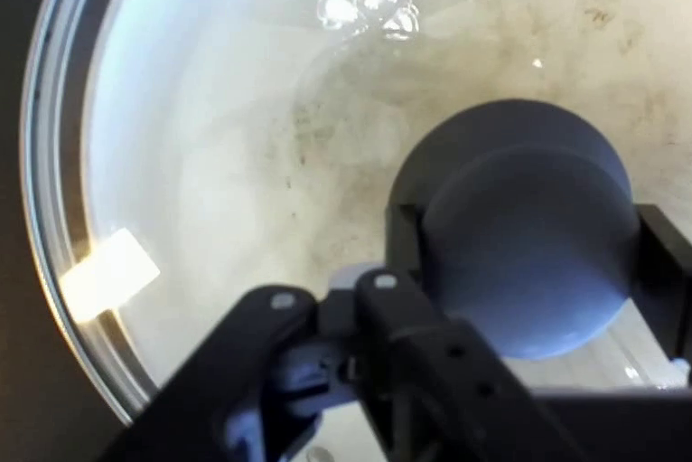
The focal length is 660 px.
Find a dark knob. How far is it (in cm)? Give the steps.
Position in the image: (526, 220)
Edge pixels: (420, 141), (624, 302)
Size in pixels = √((624 - 420)² + (302 - 141)²) = 260 px
Real size ≈ 6.4 cm
Depth = focal length · real size / size in pixels = 660 · 6.4 / 260 = 16.2 cm
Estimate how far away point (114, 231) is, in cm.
21.7
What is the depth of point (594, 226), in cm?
15.3
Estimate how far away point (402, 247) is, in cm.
14.3
